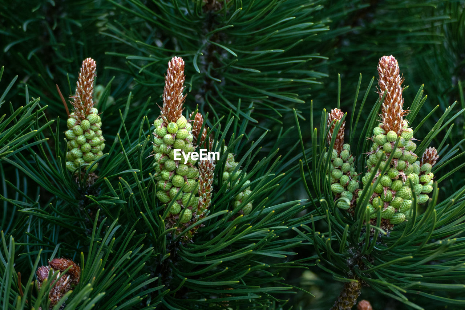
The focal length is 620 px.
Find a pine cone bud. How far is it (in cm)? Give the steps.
Pixel: (169, 146)
Endpoints: (171, 60), (178, 230)
Size in the image = √((178 - 171)² + (230 - 60)²) = 170 px
Actual size ≈ 7.5 cm
Depth = focal length × actual size / size in the image = 620 × 7.5 / 170 = 27.4 cm
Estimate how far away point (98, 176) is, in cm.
30.9
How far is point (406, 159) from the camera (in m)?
0.271
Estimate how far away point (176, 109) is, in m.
0.271
